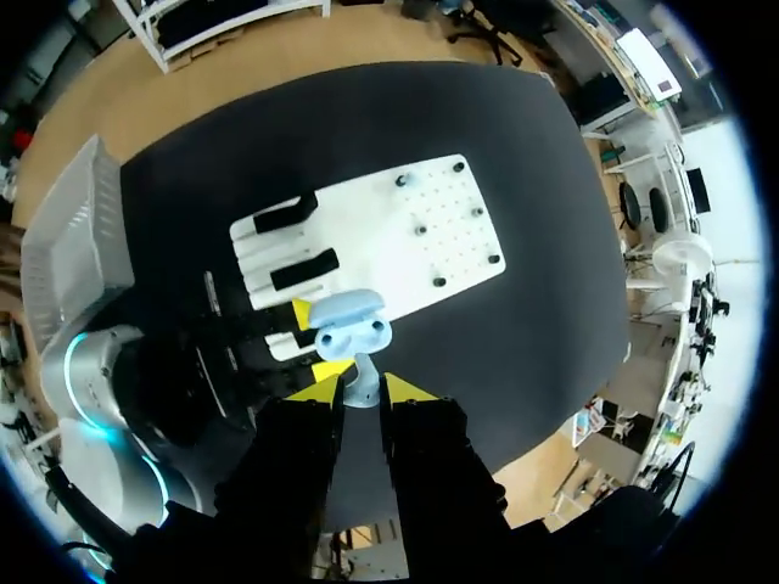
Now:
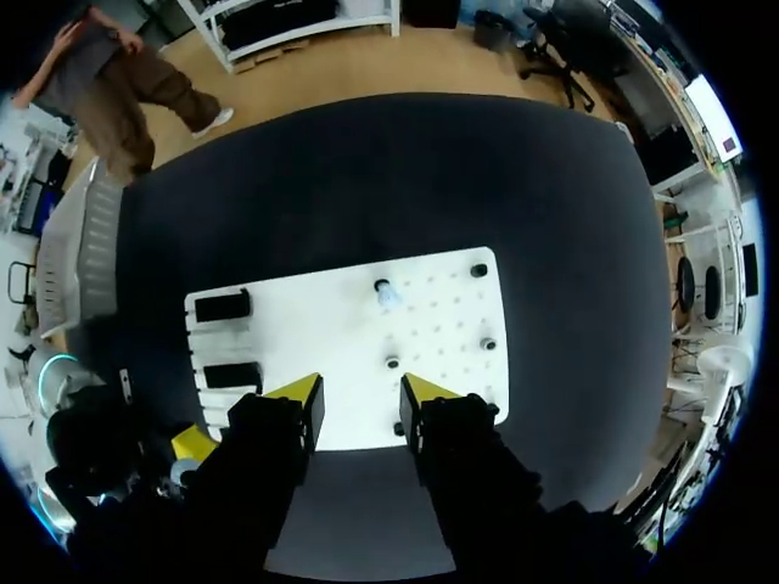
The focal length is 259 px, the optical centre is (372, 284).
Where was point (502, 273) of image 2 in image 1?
[473, 169]
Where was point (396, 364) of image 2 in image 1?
[424, 230]
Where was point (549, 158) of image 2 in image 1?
[489, 100]
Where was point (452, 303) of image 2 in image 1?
[447, 189]
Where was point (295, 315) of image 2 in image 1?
[342, 211]
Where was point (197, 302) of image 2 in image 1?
[256, 219]
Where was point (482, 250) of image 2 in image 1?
[457, 156]
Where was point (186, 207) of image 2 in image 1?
[214, 157]
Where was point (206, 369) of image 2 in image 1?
[273, 274]
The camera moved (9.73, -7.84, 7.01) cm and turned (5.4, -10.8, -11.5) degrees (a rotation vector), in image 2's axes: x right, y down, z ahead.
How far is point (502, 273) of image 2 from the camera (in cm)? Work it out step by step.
Match in image 1: (473, 169)
Lens distortion: too large to triangulate
Depth by eye ~ 20.7 cm
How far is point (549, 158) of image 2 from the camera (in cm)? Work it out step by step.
Match in image 1: (489, 100)
Lens distortion: too large to triangulate
Depth by eye ~ 21.4 cm
